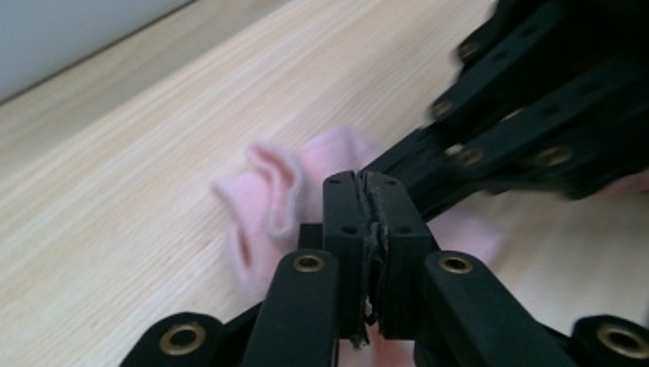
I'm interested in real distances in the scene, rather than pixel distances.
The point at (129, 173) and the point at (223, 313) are 7.7 cm apart.
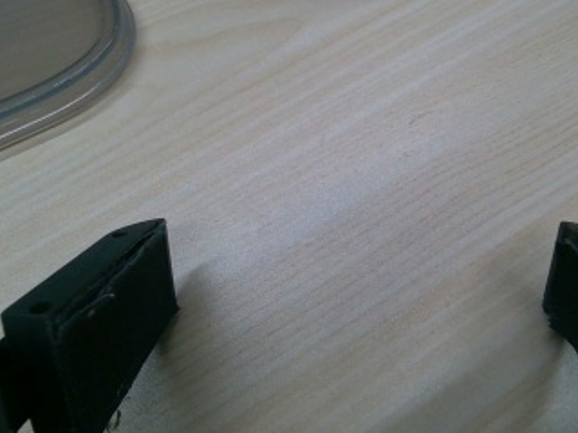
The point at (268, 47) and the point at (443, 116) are 6.5 cm apart.
